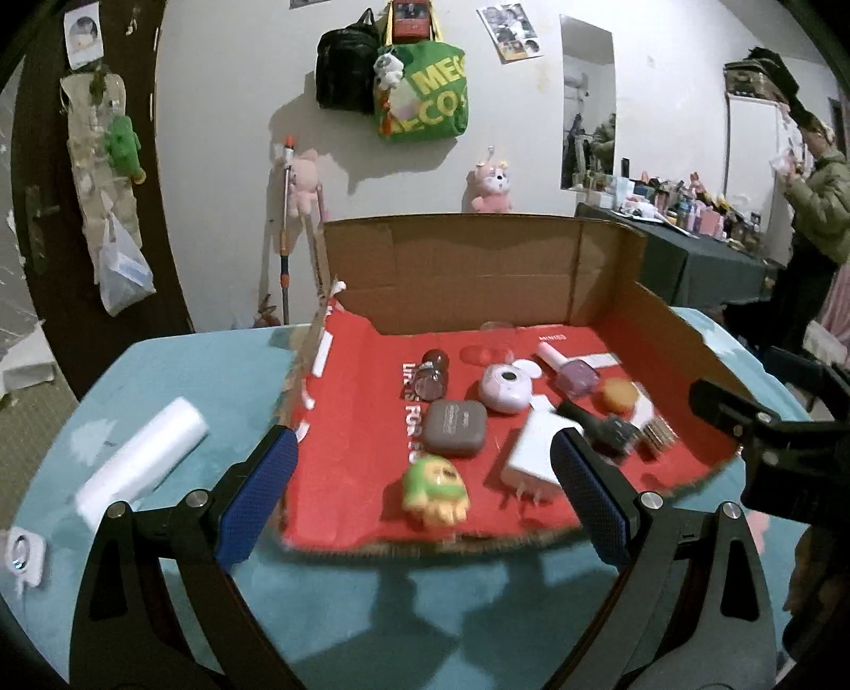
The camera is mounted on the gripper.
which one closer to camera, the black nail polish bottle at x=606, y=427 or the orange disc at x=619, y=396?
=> The black nail polish bottle.
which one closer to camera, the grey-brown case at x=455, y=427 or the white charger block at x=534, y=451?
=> The white charger block.
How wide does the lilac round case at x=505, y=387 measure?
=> Approximately 2 inches.
